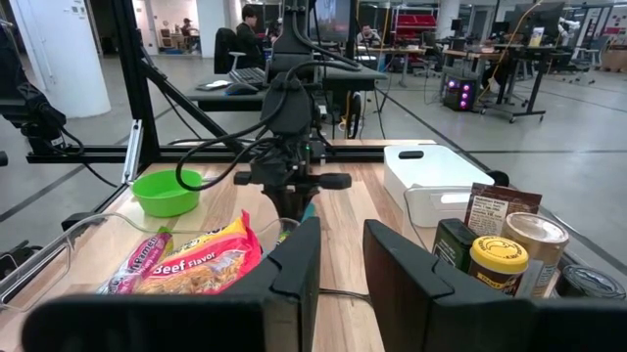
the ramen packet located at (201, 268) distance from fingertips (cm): 19.9
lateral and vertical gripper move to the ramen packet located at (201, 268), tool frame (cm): 10.6 to the left and 11.0 down
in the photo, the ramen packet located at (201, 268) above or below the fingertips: below
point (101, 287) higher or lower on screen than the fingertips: lower
